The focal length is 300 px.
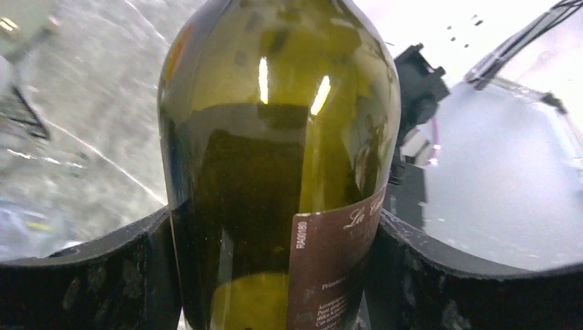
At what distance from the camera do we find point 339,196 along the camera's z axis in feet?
0.235

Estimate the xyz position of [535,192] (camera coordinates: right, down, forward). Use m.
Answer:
(0.463, 0.048, 0.554)

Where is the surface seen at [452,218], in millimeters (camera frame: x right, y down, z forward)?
(250, 80, 455)

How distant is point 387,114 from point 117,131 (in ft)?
1.298

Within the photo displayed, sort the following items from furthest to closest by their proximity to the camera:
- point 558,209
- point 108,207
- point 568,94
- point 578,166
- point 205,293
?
point 568,94, point 578,166, point 558,209, point 108,207, point 205,293

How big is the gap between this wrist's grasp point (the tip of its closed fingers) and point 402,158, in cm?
39.0

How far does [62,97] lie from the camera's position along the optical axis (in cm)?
38.7

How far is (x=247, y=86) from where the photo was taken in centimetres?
6.5

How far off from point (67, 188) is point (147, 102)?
0.154 m

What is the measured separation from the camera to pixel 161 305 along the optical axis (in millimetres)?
101

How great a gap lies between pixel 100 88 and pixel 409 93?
0.424 meters

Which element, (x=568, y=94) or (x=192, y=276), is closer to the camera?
(x=192, y=276)

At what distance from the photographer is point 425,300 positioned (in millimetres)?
77

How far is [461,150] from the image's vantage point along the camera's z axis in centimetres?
55.5

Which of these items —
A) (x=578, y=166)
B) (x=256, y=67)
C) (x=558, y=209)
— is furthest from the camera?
(x=578, y=166)

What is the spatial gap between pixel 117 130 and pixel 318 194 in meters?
0.394

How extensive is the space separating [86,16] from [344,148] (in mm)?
586

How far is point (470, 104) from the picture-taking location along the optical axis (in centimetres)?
65.4

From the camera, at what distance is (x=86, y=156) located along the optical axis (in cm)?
35.4

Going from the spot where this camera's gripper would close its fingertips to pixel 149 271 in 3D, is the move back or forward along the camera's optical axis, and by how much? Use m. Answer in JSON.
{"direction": "back", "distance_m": 0.058}

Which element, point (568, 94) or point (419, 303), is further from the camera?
point (568, 94)

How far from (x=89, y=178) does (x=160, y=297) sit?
0.307 m

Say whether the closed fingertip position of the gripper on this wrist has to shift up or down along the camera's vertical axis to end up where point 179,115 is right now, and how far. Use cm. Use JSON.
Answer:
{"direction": "up", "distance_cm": 3.0}

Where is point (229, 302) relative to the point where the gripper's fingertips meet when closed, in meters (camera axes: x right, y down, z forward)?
(-0.011, 0.021, -0.065)

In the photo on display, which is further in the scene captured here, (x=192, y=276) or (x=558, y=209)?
(x=558, y=209)

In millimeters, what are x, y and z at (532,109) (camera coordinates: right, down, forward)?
(598, -142, 726)

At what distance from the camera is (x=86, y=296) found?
0.062 meters
